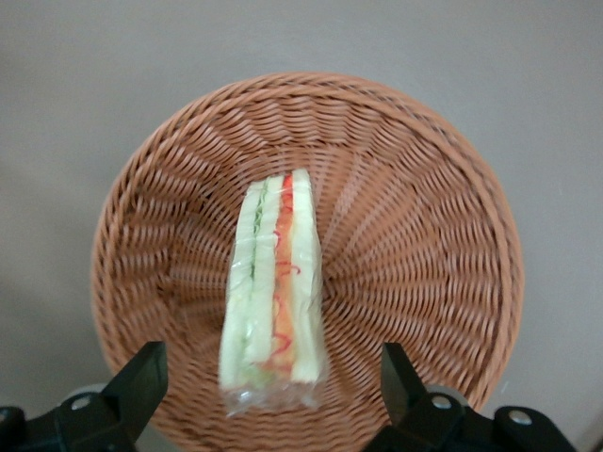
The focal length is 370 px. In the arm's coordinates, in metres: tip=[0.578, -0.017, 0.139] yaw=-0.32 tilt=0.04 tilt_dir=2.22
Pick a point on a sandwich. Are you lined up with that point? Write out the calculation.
Sandwich: at (274, 293)
Spot straight below the gripper: (281, 327)
Error right in the picture: about -0.005 m
Error up in the picture: about 0.013 m
Picture right, in the arm's axes = (cos(yaw), sin(yaw)) = (cos(-0.32), sin(-0.32)) = (0.949, -0.315)
Picture up, in the arm's axes = (-sin(yaw), cos(yaw)) = (0.315, 0.949)
Move = error right * picture right + error up * picture up = -0.005 * (0.949, -0.315) + 0.013 * (0.315, 0.949) = (-0.001, 0.014) m
New position = tip + move = (0.578, -0.017) + (-0.001, 0.014) = (0.577, -0.003) m
Length of the move = sqrt((-0.001)^2 + 0.014^2) = 0.014 m
Lined up (within 0.02 m)? 0.014 < 0.02, so yes
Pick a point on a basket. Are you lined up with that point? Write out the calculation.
Basket: at (424, 236)
Spot straight below the gripper: (281, 327)
Error right in the picture: about 0.101 m
Error up in the picture: about 0.030 m
Picture right, in the arm's axes = (cos(yaw), sin(yaw)) = (cos(-0.32), sin(-0.32)) = (0.949, -0.315)
Picture up, in the arm's axes = (-sin(yaw), cos(yaw)) = (0.315, 0.949)
Move = error right * picture right + error up * picture up = 0.101 * (0.949, -0.315) + 0.030 * (0.315, 0.949) = (0.105, -0.003) m
New position = tip + move = (0.578, -0.017) + (0.105, -0.003) = (0.683, -0.020) m
Length of the move = sqrt(0.105^2 + (-0.003)^2) = 0.105 m
Lined up (within 0.02 m)? 0.105 >= 0.02, so no
